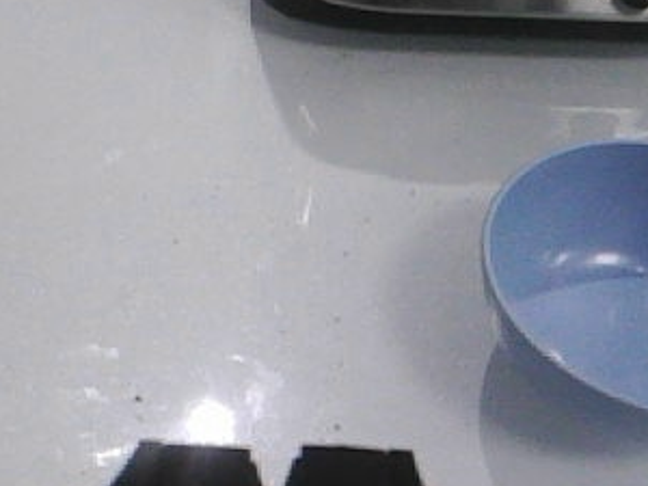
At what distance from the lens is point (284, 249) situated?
1.512ft

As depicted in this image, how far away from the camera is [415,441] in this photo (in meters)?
0.402

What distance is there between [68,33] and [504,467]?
0.316 meters

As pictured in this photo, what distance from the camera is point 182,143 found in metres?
0.500

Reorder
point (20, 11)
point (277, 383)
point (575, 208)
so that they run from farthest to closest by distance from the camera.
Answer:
point (20, 11) → point (575, 208) → point (277, 383)

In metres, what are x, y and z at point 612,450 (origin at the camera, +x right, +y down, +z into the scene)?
(0.109, 0.079, 0.406)

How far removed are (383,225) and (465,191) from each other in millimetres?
45

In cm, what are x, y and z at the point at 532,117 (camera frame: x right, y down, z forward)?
(10.2, -6.1, 52.9)

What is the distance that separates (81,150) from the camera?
0.492 metres

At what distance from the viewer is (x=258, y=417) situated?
0.403 metres

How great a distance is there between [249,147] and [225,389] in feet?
0.447

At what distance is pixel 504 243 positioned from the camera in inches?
16.66

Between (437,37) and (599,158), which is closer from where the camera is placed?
(599,158)

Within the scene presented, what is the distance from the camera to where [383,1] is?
529 mm

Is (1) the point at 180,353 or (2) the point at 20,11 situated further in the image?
(2) the point at 20,11

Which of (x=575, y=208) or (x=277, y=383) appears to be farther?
(x=575, y=208)

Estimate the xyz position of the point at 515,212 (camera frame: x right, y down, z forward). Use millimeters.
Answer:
(76, -12, 426)

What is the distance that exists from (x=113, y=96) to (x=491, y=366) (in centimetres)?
22.8

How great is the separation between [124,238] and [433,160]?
5.91 inches

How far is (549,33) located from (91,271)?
0.262m

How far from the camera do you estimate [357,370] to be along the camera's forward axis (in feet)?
1.382

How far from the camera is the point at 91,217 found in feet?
1.527

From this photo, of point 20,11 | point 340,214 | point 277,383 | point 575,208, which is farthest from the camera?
point 20,11
